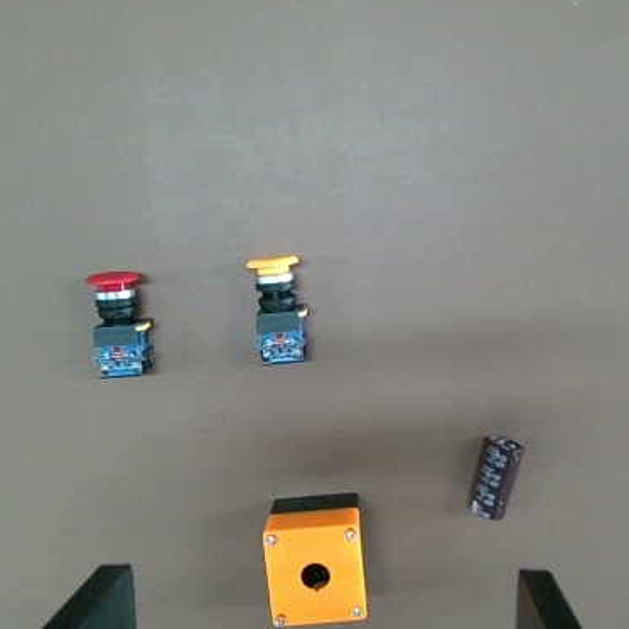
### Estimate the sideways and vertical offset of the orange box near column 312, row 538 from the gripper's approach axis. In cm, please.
left 3.3 cm, down 11.8 cm

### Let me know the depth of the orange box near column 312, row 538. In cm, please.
about 48.3 cm

